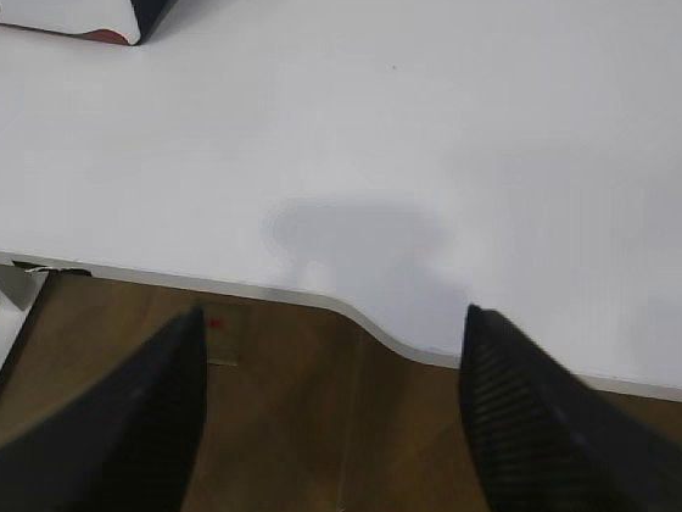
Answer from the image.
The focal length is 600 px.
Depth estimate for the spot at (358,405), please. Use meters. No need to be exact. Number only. 1.13
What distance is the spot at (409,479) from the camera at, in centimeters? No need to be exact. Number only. 106
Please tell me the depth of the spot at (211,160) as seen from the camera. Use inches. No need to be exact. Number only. 16
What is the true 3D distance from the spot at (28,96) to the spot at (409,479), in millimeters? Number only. 880
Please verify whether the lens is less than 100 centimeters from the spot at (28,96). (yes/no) Yes
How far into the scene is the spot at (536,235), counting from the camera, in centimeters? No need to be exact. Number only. 37
